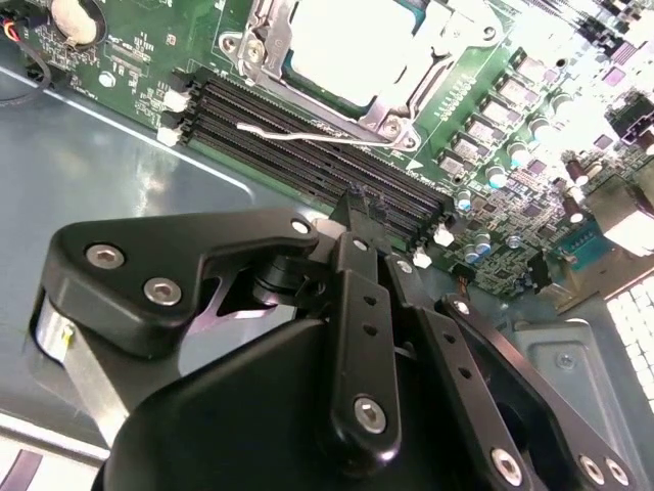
Of the surface at column 162, row 221 and the cpu cover at column 393, row 120, the one in front from the camera's view is the surface at column 162, row 221.
The surface at column 324, row 268 appears at a camera distance of 0.11 meters.
The straight-line distance between the surface at column 162, row 221 and the surface at column 422, row 364 is 0.06 meters.
The depth at the surface at column 240, row 294 is 0.11 meters.
Taking depth into account, the surface at column 172, row 297 and the cpu cover at column 393, row 120 are 0.14 meters apart.
Comparing the surface at column 422, row 364 and the surface at column 586, row 58, the more distant object is the surface at column 586, row 58.
From where the picture was taken, the surface at column 172, row 297 is about 0.07 meters away.
The camera's distance to the surface at column 265, row 347 comes out to 0.08 meters.
